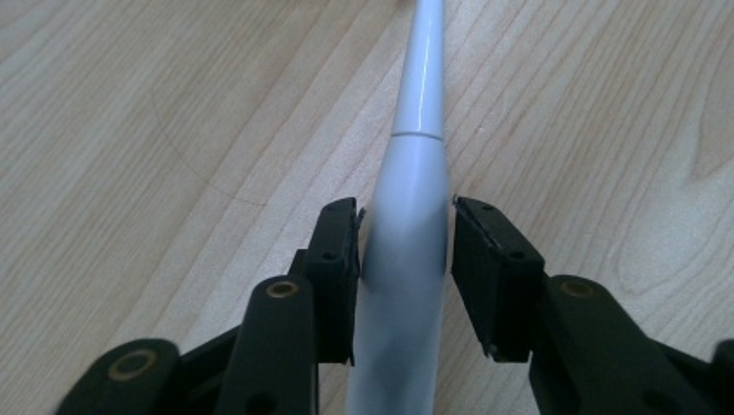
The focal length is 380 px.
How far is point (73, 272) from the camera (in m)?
0.131
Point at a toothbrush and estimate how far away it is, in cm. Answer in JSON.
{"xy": [404, 270], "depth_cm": 9.2}
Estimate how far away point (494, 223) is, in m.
0.083
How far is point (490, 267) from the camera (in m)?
0.076
